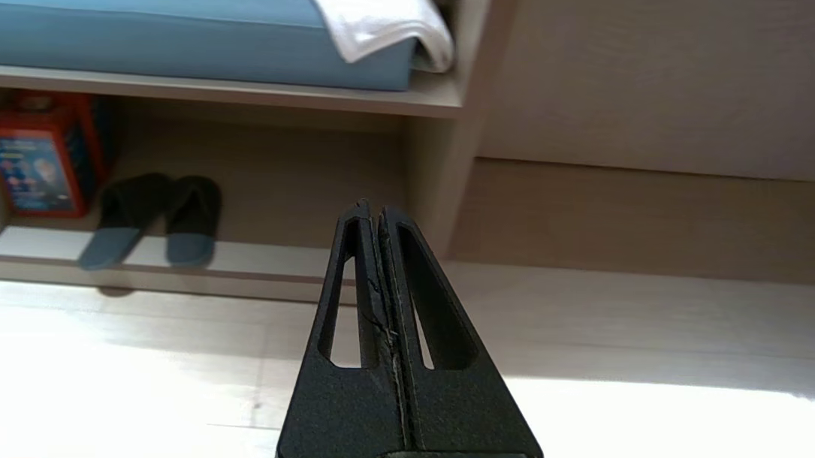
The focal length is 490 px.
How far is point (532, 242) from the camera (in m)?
1.07
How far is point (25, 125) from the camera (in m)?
0.83
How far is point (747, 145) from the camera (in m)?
1.22
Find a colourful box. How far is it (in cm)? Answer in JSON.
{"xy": [33, 140], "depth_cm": 83.3}
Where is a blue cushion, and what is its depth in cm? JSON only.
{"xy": [217, 22], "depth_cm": 60.7}
